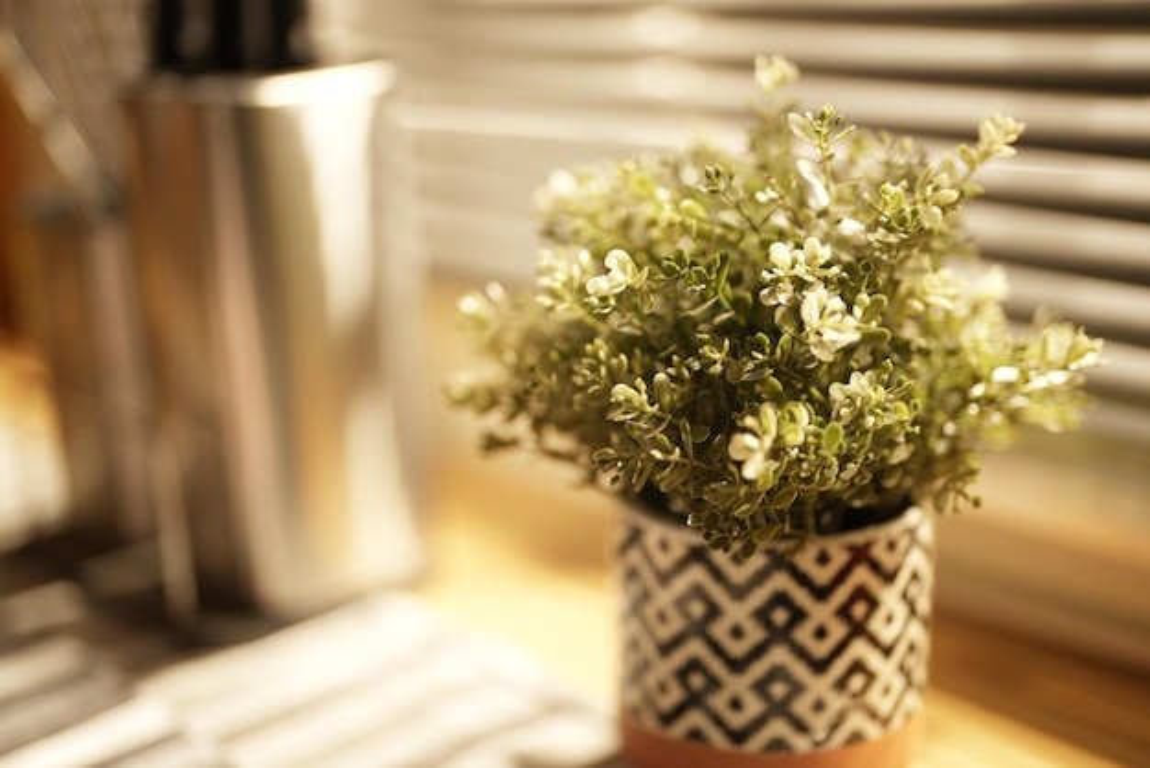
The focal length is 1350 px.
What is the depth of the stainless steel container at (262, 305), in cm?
80.0
